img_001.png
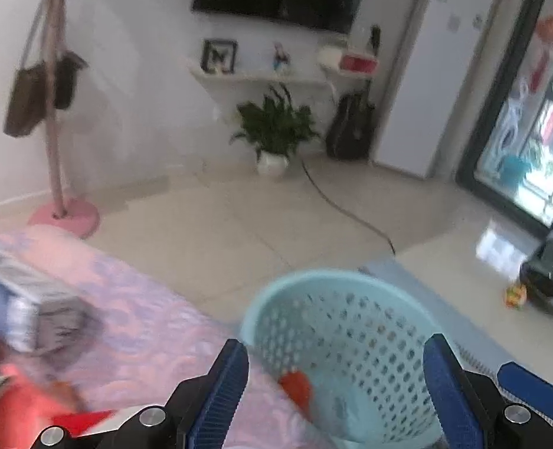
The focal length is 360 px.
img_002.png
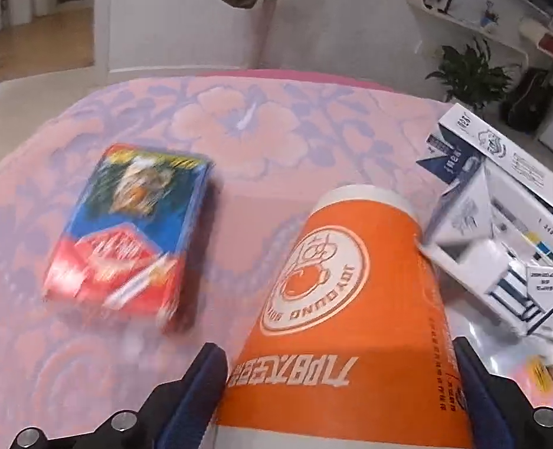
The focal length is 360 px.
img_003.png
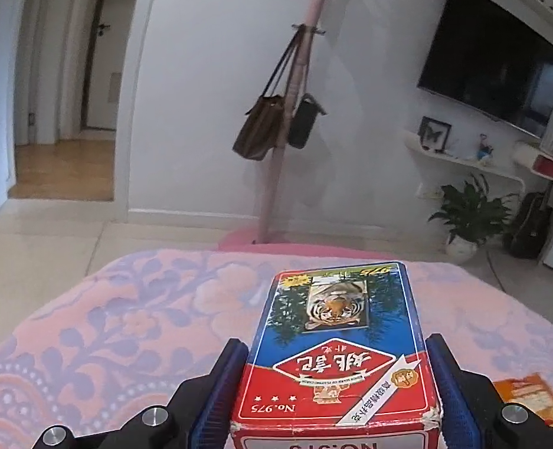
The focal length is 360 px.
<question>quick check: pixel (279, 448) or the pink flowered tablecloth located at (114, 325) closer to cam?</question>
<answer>pixel (279, 448)</answer>
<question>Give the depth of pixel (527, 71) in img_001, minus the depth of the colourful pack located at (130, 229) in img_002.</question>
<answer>2.77 m</answer>
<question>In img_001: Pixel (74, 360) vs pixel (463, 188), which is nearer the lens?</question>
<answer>pixel (74, 360)</answer>
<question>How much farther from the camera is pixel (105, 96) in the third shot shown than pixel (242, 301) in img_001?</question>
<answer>1.55 m</answer>
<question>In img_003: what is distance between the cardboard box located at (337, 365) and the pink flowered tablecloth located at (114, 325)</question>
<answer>0.19 m</answer>
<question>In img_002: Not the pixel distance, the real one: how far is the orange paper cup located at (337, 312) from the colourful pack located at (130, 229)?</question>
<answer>0.10 m</answer>
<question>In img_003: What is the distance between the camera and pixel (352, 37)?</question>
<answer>1.51 m</answer>
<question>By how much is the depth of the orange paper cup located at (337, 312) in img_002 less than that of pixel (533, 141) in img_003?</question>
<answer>1.84 m</answer>
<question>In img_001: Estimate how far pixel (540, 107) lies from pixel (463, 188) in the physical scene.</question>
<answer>1.49 m</answer>
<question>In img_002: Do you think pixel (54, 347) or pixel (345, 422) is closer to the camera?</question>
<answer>pixel (345, 422)</answer>
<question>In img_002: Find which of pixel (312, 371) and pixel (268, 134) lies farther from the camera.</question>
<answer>pixel (268, 134)</answer>
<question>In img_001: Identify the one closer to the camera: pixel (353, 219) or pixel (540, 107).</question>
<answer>pixel (353, 219)</answer>
